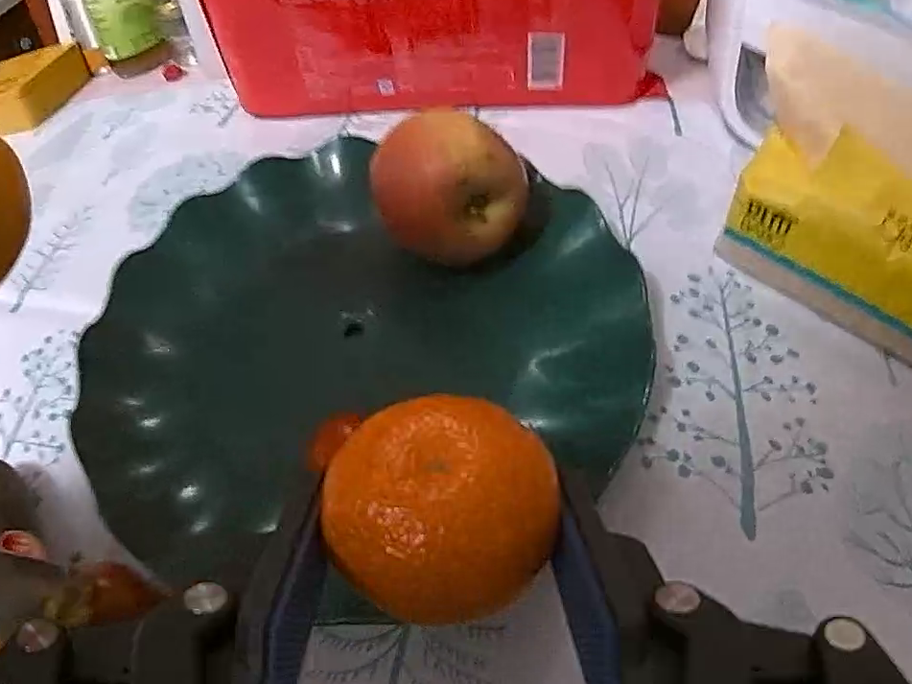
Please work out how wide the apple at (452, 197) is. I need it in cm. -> Roughly 7.0 centimeters.
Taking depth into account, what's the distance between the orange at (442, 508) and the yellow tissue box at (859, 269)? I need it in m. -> Roughly 0.226 meters.
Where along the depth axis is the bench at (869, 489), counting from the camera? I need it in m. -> Roughly 0.184 meters.
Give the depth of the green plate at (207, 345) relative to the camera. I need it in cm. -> Roughly 25.4 centimeters.
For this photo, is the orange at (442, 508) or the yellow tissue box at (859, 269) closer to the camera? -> The orange.
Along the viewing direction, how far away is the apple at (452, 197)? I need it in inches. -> Roughly 8.9 inches.
